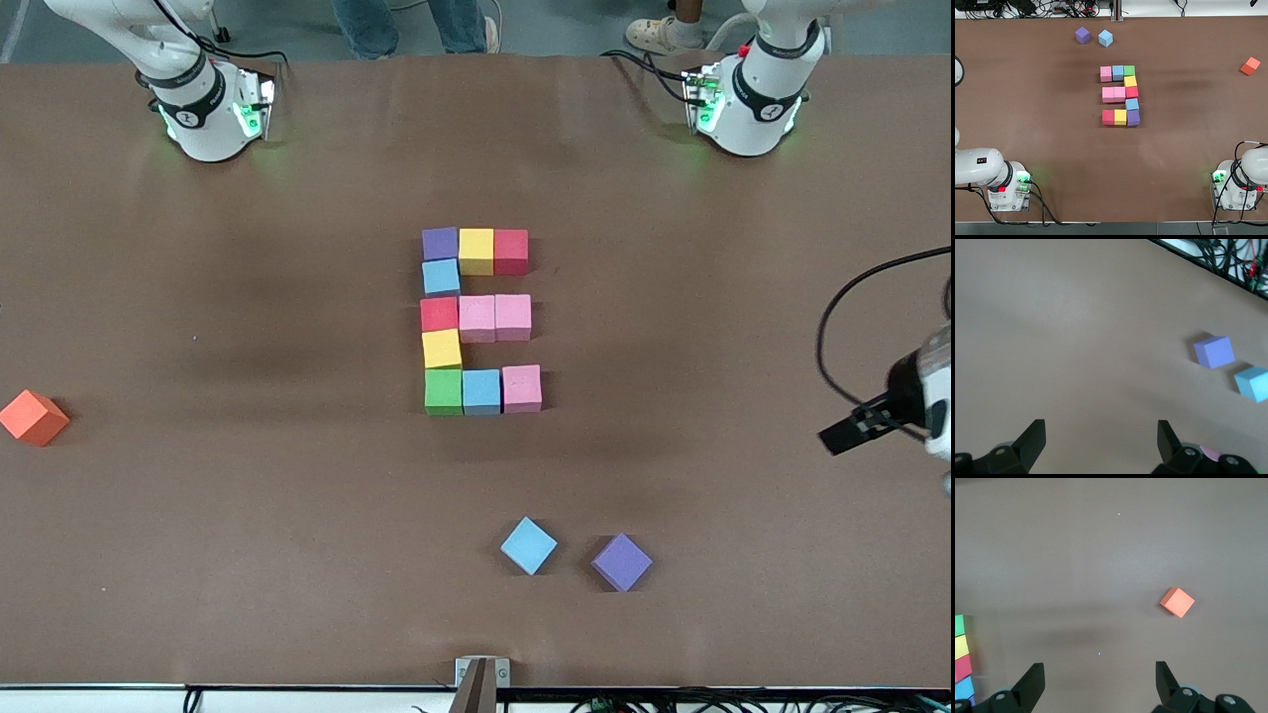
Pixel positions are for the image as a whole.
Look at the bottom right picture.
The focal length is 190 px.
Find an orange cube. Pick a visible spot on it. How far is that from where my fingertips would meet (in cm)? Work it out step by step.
Where the fingertips would meet: pixel (1100, 665), depth ~ 16.4 cm
Orange cube: pixel (1177, 602), depth ~ 51.7 cm
Ahead = object depth - fingertip depth = 51.7 - 16.4 = 35.3 cm
Right of the fingertips ~ 18.9 cm
Down from the fingertips ~ -4.4 cm
Distance = sqrt(ahead**2 + right**2 + down**2) = sqrt(35.3**2 + 18.9**2 + (-4.4)**2) = 40.3 cm
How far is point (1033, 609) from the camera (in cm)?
58.3
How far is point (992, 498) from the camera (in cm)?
56.1
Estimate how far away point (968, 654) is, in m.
0.594
